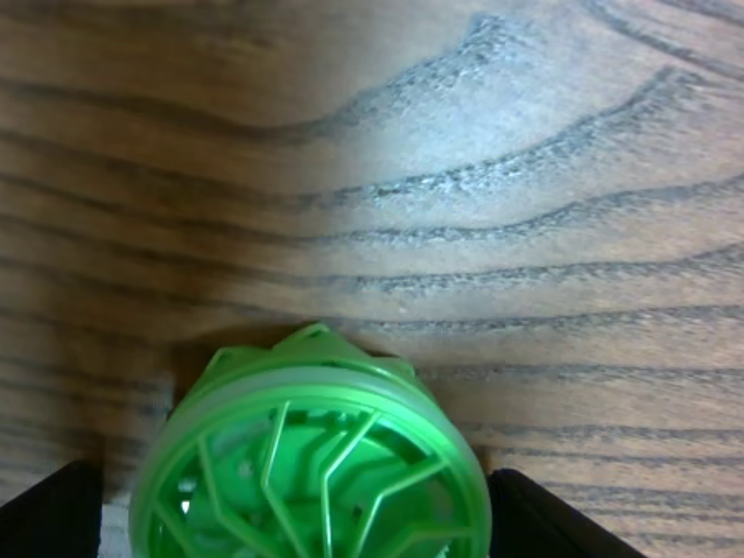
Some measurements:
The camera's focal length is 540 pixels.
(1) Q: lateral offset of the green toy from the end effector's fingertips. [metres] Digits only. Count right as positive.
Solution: +0.003
